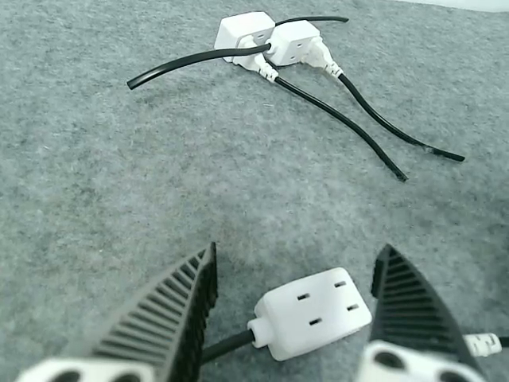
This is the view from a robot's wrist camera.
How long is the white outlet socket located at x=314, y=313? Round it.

Judging from the image, the white outlet socket located at x=314, y=313 is about 2 in long.

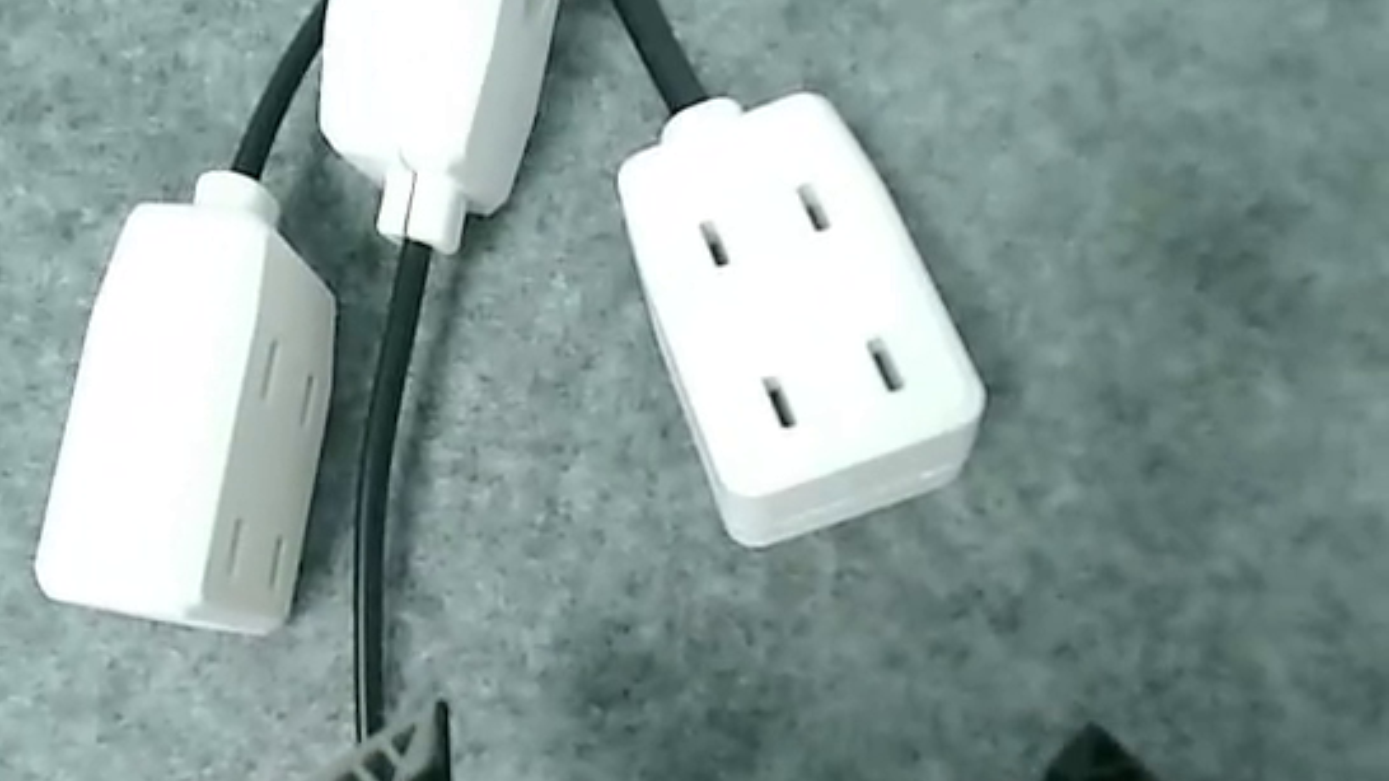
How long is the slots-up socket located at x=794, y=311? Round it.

Judging from the image, the slots-up socket located at x=794, y=311 is about 2 in long.

